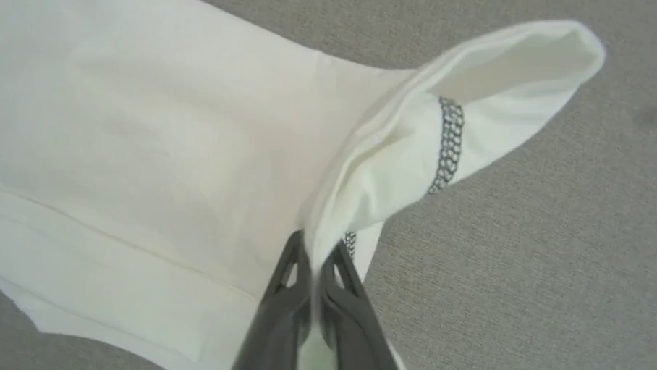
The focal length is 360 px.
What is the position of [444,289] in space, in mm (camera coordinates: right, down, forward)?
(67, 60, 206)

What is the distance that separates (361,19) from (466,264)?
16.2 centimetres

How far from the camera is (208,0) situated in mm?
216

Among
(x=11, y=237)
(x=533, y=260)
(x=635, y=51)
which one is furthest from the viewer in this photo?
(x=635, y=51)

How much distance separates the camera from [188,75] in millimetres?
205

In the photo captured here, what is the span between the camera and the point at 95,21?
0.20 meters

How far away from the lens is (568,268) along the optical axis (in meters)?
0.22

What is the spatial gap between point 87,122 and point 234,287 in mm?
125

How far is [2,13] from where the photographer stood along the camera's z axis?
0.645ft

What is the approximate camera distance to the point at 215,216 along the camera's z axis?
0.19 meters

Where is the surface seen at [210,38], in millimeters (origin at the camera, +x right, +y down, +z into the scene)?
(-70, -87, 211)

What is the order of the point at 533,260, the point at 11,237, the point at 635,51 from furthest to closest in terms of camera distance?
the point at 635,51 → the point at 533,260 → the point at 11,237

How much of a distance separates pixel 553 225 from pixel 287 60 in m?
0.19

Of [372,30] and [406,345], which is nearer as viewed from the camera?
[406,345]

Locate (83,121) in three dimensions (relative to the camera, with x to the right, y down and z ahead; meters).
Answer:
(-0.139, -0.036, 0.192)

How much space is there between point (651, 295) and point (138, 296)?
30.7 cm

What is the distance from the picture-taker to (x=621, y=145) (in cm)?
24.0

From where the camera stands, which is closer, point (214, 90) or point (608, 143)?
point (214, 90)

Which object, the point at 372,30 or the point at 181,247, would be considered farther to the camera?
the point at 372,30

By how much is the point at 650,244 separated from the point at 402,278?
0.538 feet

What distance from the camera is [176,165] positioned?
19.5 cm

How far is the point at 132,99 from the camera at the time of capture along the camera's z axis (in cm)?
19.8

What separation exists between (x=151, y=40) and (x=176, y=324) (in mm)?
164
